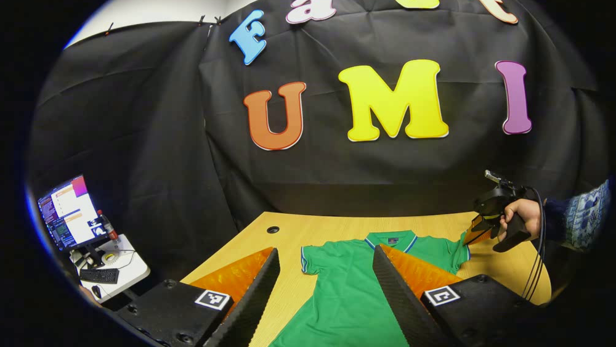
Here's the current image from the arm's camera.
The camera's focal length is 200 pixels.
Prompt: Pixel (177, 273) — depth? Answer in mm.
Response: 747

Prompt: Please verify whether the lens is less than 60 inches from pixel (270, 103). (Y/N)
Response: Y.

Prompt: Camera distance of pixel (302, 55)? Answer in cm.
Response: 63.2

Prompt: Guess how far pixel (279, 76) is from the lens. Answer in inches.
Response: 27.3

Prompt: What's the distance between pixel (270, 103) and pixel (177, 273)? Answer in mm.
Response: 1074

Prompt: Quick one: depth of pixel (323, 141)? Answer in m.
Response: 0.682

